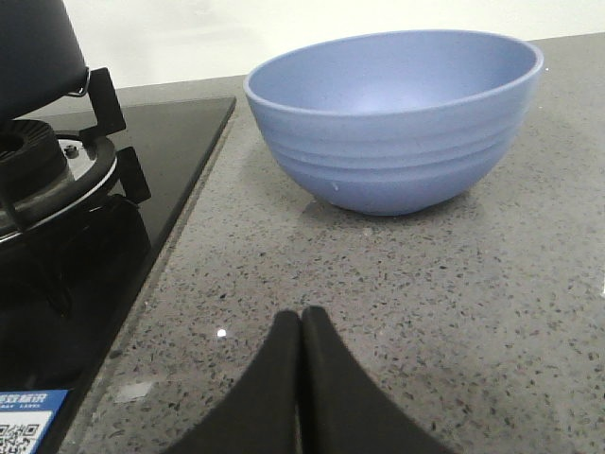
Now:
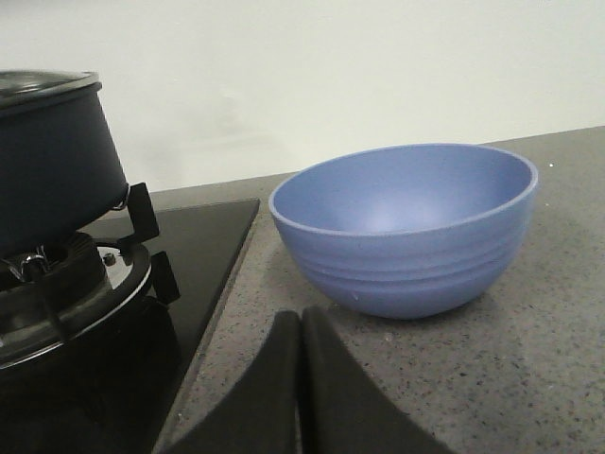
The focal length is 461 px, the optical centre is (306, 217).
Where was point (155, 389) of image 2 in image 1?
[121, 278]
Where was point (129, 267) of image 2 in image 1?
[93, 159]
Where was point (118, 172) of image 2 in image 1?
[76, 53]
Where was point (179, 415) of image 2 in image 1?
[145, 304]
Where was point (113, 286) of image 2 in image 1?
[75, 177]
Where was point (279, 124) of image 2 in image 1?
[258, 15]
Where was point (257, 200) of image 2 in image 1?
[233, 98]
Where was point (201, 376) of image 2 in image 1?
[170, 267]
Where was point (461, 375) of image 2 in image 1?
[441, 268]
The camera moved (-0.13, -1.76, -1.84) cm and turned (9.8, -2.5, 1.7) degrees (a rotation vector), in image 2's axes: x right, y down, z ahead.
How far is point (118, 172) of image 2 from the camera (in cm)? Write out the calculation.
In image 1: (76, 53)
Lens distortion: small
Corrected for the turn = (76, 53) rotated by (-9.8, 2.5, -1.7) degrees = (106, 146)
Disparity in y = 146 - 172 = -26 px
Pixels from centre = 146 - 217 = -71 px
Depth = (focal length · move down - pixels from centre · move ahead) / disparity = (461 · (-1.76) - (-71) · (-1.84)) / (-26) = (-811.36 - 130.64) / (-26) = -942 / (-26) = 36.2 cm
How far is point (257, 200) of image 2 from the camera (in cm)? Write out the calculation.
In image 1: (233, 98)
Lens distortion: small
Corrected for the turn = (233, 98) rotated by (-9.8, 2.5, -1.7) degrees = (253, 182)
Disparity in y = 182 - 200 = -18 px
Pixels from centre = 182 - 217 = -35 px
Depth = (focal length · move down - pixels from centre · move ahead) / disparity = (461 · (-1.76) - (-35) · (-1.84)) / (-18) = (-811.36 - 64.4) / (-18) = -875.76 / (-18) = 48.7 cm
